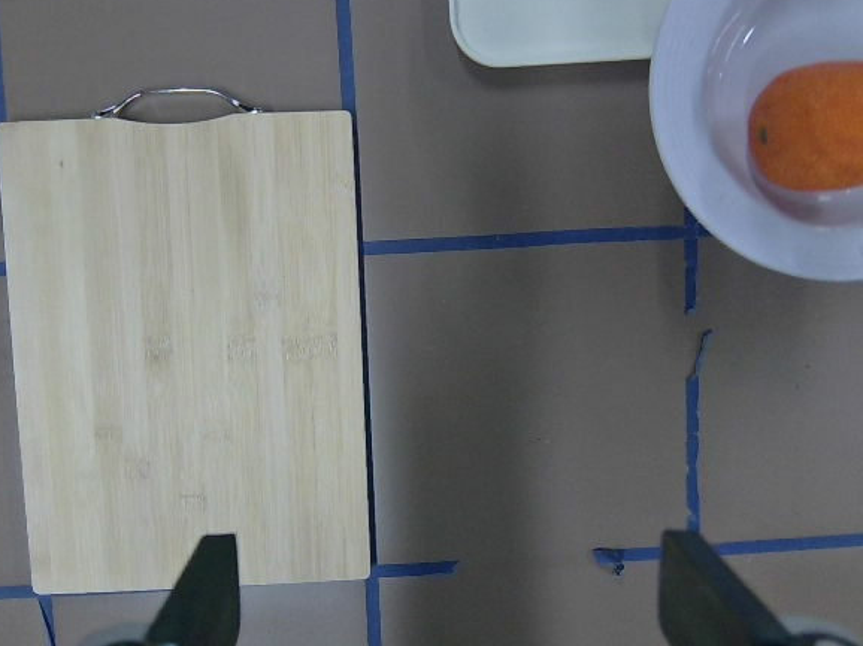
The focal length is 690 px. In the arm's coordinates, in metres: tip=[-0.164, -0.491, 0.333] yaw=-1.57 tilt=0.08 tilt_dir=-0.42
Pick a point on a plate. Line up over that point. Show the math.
Plate: pixel (762, 9)
Where the gripper would land: (394, 364)
Gap right in the image ≈ 0.212 m
Gap up in the image ≈ 0.214 m
Image right, in the arm's axes = (cos(yaw), sin(yaw)) = (cos(-1.57), sin(-1.57)) = (0.001, -1.000)
Image up, in the arm's axes = (-sin(yaw), cos(yaw)) = (1.000, 0.001)
Move = gap right * image right + gap up * image up = 0.212 * (0.001, -1.000) + 0.214 * (1.000, 0.001) = (0.214, -0.212) m
Target = tip + move = (-0.164, -0.491) + (0.214, -0.212) = (0.050, -0.703) m
Length of the move = sqrt(0.214^2 + (-0.212)^2) = 0.301 m
Lined up before moving (within 0.02 m)? 0.301 >= 0.02, so no
